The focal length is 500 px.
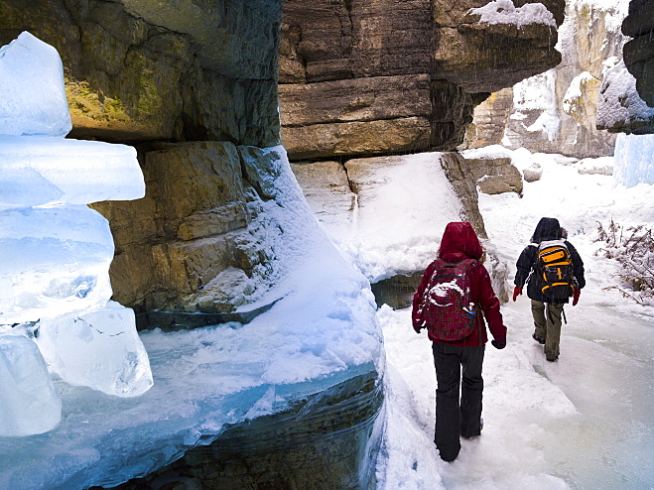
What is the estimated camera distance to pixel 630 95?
4576 mm

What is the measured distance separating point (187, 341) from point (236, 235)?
827 mm

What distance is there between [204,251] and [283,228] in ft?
2.63

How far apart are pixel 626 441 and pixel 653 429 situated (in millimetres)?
314

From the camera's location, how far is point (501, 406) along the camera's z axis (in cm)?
398

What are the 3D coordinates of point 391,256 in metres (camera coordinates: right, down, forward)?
(0.74, 0.13, 5.95)

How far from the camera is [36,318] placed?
1.68 m

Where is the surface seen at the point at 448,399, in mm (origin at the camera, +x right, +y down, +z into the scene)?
(746, 961, 3256)

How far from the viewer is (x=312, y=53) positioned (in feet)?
21.6

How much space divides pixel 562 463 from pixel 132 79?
3.37 m

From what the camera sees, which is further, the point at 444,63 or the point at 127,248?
the point at 444,63

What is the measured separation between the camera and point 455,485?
10.0 feet

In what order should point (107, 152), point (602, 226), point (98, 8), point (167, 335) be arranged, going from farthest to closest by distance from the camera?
point (602, 226) > point (167, 335) > point (98, 8) > point (107, 152)

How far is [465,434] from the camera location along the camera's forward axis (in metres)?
3.52

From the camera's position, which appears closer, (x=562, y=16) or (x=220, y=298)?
(x=220, y=298)

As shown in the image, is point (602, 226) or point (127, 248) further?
point (602, 226)

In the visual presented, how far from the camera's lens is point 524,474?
316 centimetres

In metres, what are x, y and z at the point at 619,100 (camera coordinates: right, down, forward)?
(2.59, -1.29, 4.65)

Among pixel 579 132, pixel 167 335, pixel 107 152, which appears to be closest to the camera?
pixel 107 152

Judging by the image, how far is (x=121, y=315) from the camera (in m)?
1.83

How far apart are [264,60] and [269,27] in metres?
0.23

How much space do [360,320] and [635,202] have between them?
10247 mm

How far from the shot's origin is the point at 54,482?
4.60ft
